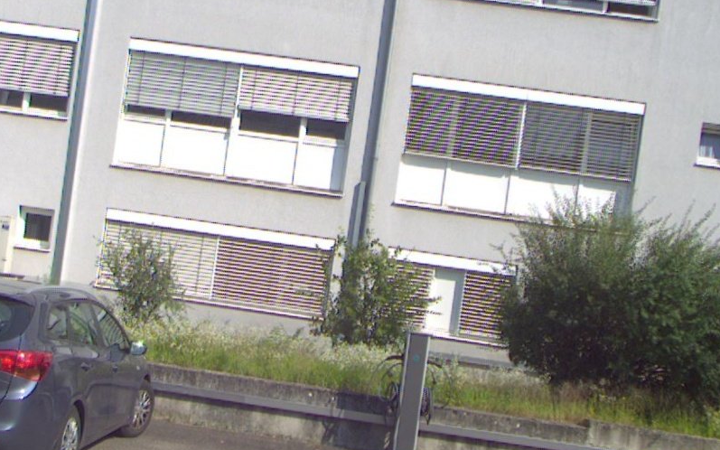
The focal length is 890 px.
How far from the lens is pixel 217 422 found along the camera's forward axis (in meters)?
10.6

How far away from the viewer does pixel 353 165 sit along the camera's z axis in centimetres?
1655

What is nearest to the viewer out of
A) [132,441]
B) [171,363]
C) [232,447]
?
[132,441]

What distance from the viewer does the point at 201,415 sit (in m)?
10.6

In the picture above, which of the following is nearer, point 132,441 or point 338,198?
point 132,441

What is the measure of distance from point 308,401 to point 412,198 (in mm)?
6703

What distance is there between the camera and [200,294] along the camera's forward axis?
53.1ft

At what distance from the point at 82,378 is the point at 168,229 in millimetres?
9890

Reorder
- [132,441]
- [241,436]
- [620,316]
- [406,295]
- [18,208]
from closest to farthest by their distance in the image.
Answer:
[132,441]
[241,436]
[620,316]
[406,295]
[18,208]

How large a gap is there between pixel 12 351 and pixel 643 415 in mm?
9195

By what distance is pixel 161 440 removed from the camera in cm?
916

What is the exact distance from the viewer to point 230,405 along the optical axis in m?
10.6

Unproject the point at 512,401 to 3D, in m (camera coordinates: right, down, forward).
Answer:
(1.89, 2.13, 11.31)

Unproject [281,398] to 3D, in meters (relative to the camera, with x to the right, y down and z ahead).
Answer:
(-0.96, 2.01, 10.67)

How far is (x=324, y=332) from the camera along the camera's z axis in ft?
47.6

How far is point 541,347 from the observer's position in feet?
41.1

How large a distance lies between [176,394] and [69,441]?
4.19m

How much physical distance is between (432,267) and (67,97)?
740 cm

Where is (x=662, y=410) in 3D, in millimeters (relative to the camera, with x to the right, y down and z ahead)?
(3773, 2275, 11662)

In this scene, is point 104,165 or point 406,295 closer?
point 406,295

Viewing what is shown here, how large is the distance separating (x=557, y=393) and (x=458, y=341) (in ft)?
16.5

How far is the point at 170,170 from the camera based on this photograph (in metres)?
16.4

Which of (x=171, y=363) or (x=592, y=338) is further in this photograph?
(x=592, y=338)
